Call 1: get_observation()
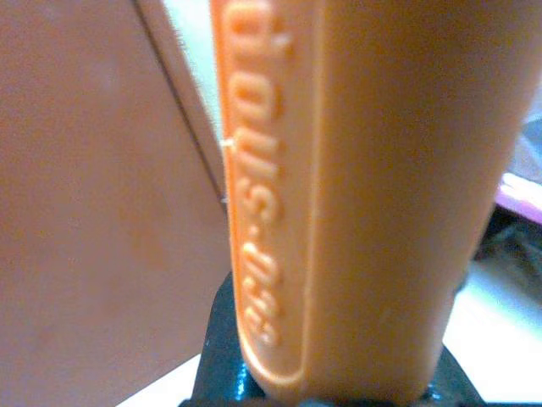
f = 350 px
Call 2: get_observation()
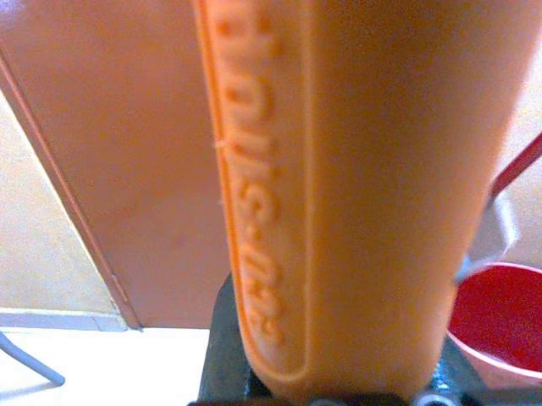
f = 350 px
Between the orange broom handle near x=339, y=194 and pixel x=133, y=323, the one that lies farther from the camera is pixel x=133, y=323.
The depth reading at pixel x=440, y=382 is 6.6 cm.
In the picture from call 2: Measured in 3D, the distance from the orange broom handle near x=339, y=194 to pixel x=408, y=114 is 1.5 cm.
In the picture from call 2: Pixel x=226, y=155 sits 5.8 cm from the camera.
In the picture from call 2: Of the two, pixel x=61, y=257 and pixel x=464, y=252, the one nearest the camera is pixel x=464, y=252.
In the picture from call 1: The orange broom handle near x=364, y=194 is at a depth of 4.8 cm.
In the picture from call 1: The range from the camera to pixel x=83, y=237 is 62.6 cm.
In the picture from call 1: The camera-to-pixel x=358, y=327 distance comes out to 5.7 cm.
